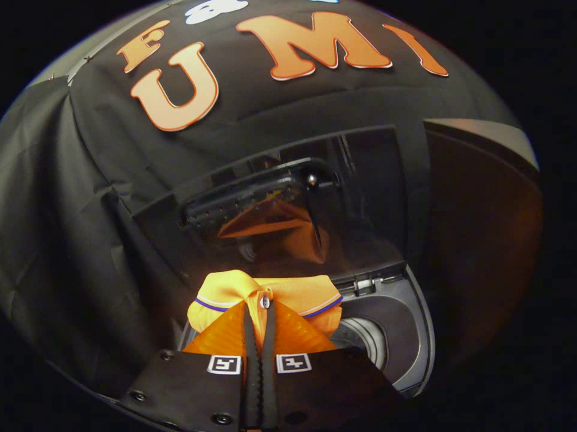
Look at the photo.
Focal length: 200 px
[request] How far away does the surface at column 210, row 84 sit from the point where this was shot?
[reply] 41 cm
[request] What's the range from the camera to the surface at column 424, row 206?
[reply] 60 cm
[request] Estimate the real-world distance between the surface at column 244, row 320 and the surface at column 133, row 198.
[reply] 73 cm
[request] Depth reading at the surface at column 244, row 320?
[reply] 10 cm
